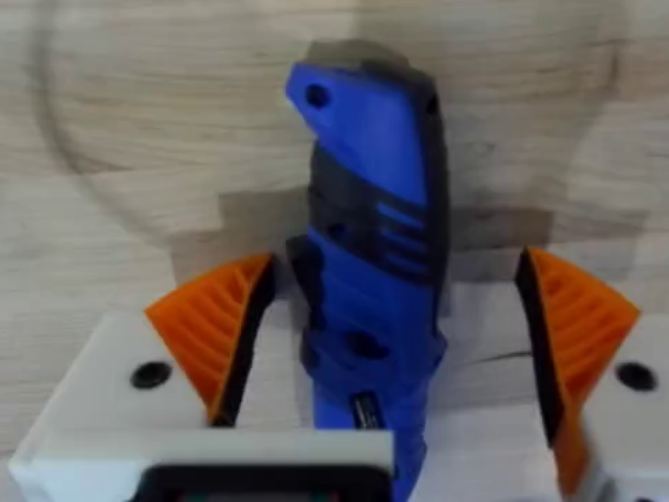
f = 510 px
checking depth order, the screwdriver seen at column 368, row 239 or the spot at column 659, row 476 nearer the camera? the spot at column 659, row 476
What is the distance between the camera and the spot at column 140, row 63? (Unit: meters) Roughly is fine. 0.17 m
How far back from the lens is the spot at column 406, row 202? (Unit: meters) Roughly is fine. 0.16 m
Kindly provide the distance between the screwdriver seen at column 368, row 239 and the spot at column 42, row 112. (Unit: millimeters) 116 mm
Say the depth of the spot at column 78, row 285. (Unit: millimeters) 210 mm
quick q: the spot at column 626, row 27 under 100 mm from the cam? nope
